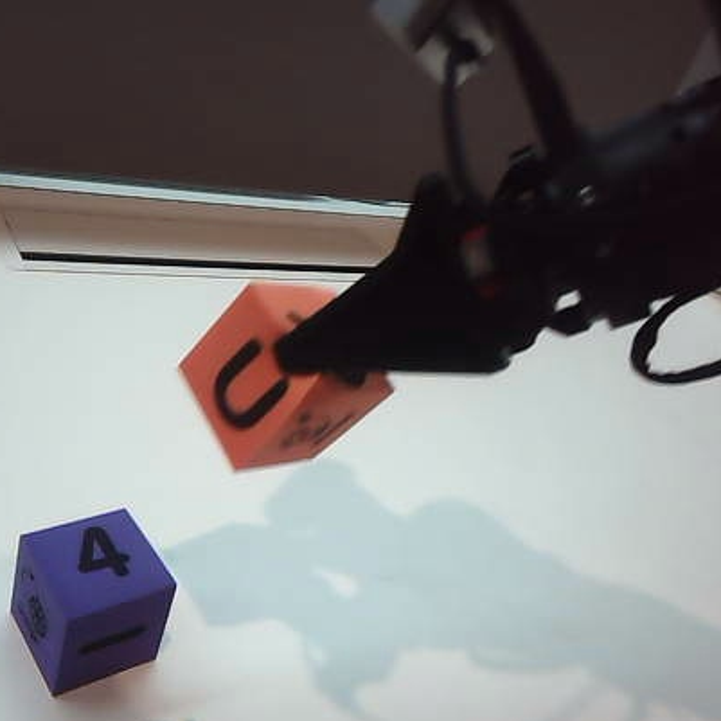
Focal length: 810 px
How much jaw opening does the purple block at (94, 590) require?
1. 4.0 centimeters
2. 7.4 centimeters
2
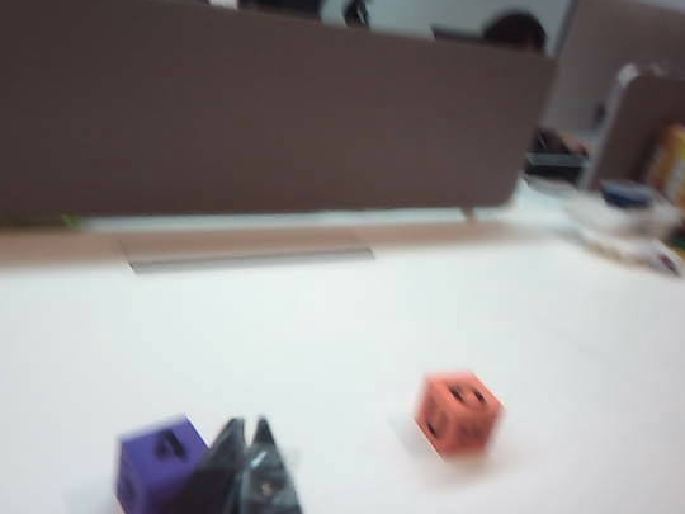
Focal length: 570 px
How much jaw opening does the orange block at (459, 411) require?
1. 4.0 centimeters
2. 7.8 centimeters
2
